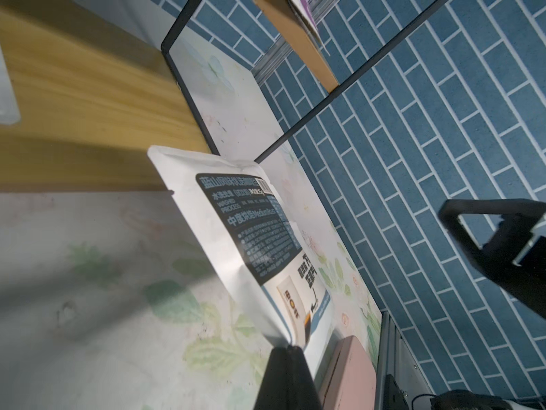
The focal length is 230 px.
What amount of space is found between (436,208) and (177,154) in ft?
1.945

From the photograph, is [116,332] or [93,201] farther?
[93,201]

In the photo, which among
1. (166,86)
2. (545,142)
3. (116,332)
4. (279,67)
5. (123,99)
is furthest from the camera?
(279,67)

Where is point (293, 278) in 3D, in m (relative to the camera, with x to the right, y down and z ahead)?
(0.011, 0.036, 0.116)

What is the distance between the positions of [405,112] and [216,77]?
0.426 meters

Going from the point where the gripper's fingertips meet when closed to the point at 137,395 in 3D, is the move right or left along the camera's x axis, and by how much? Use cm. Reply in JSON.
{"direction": "left", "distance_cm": 8.8}

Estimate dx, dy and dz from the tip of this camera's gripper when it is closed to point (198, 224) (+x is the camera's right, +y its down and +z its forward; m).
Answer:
(-0.036, -0.048, 0.004)

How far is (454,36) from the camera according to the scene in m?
0.480

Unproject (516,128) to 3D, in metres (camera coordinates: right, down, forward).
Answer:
(0.489, -0.142, 0.441)

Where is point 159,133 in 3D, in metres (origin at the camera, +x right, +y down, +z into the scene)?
(-0.116, -0.068, 0.248)

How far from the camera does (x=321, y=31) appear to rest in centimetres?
61.0

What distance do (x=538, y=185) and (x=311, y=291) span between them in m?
0.602

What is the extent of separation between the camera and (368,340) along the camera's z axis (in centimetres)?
42.8

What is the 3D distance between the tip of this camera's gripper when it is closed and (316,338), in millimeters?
25

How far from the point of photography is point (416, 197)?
21.21 inches

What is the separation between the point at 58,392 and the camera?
0.118 meters

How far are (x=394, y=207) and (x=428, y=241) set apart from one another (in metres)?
0.110

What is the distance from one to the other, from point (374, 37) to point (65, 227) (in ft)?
2.188

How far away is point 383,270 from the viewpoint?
23.55 inches

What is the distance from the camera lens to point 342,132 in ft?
1.989

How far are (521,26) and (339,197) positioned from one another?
0.460 metres

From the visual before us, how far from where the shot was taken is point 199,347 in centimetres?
17.9

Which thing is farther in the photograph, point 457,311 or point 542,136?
point 457,311

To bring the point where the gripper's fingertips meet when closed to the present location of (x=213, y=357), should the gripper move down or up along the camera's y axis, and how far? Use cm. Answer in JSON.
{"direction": "down", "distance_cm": 6.0}

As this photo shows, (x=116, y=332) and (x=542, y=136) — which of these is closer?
(x=116, y=332)

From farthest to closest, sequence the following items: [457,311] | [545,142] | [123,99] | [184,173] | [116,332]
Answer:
[457,311] → [545,142] → [123,99] → [116,332] → [184,173]

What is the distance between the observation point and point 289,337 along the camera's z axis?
0.090 m
